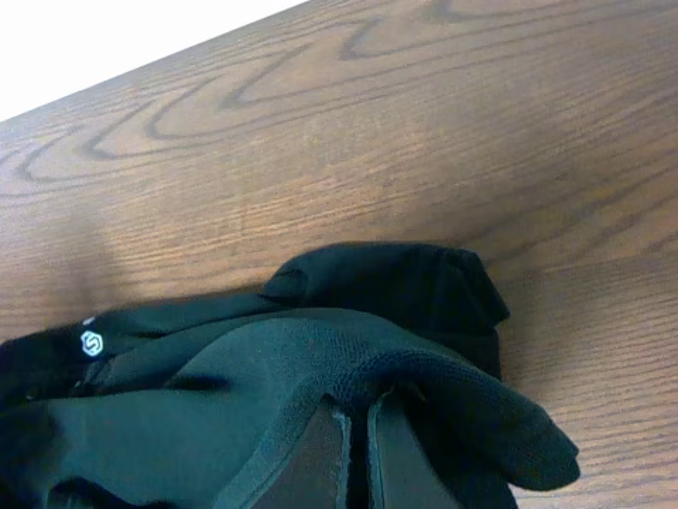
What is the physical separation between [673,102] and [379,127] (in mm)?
225

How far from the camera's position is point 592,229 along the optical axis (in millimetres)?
312

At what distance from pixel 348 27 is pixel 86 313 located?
1.281 ft

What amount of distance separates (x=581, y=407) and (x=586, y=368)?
0.082 ft

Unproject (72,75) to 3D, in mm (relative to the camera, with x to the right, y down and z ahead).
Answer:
(-334, -225, 587)

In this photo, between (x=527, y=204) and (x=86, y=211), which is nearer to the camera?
(x=527, y=204)

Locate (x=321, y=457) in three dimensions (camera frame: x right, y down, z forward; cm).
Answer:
(-0.2, 2.8, 6.4)

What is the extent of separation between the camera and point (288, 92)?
46.4cm

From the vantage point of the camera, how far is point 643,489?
10.07 inches

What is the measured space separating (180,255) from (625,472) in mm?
394

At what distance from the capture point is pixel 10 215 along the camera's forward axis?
1.876 feet

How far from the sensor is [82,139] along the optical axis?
568 millimetres

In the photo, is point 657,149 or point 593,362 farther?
point 657,149

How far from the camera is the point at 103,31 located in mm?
528

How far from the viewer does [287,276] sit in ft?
1.23

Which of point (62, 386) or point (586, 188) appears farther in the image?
point (62, 386)

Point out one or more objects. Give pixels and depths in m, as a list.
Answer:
- small white round logo (92,341): 0.425 m

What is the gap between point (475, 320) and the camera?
0.31 metres
